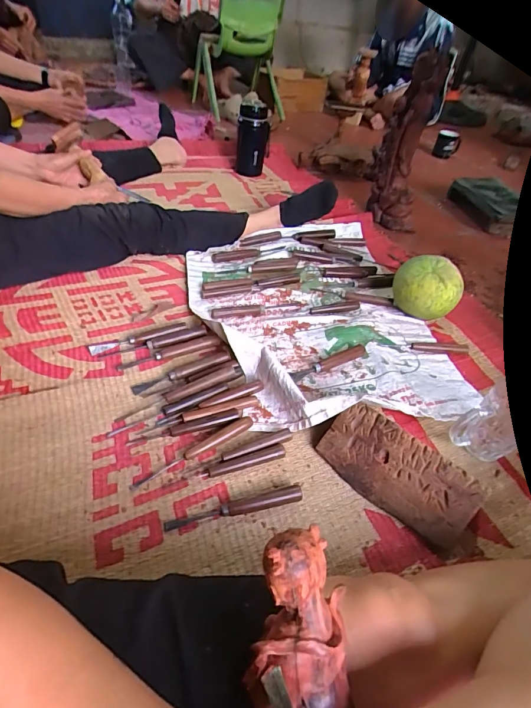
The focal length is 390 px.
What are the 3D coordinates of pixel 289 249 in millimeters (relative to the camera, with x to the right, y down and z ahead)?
(59, -259, 958)

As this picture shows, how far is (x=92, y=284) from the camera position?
80.4 cm

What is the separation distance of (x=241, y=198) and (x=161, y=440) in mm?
867

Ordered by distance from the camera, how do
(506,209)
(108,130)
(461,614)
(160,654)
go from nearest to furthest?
(160,654) < (461,614) < (506,209) < (108,130)

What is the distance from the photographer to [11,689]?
0.664ft

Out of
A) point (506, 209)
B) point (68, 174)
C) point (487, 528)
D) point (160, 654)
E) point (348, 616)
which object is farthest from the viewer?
point (506, 209)

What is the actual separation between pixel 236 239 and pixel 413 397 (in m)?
0.55

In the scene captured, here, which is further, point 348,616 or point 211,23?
point 211,23

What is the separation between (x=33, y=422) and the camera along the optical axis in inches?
21.72

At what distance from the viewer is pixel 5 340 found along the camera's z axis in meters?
0.66

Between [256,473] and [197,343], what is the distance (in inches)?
10.26

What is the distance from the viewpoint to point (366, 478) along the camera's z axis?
52.8 centimetres

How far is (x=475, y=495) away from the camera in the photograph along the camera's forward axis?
0.48 metres

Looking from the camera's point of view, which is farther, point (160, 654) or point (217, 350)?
point (217, 350)

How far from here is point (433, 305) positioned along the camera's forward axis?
76.2 cm

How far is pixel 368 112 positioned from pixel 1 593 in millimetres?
2334

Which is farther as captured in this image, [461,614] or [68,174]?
[68,174]

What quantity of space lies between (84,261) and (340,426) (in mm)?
609

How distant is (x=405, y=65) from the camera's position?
1855 millimetres

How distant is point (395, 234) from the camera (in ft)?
3.67

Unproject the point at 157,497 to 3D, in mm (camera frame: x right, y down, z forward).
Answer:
(-140, 185, 499)

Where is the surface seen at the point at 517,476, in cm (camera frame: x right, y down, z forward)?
(37.4, 18.2, 57.1)

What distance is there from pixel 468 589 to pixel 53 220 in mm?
856
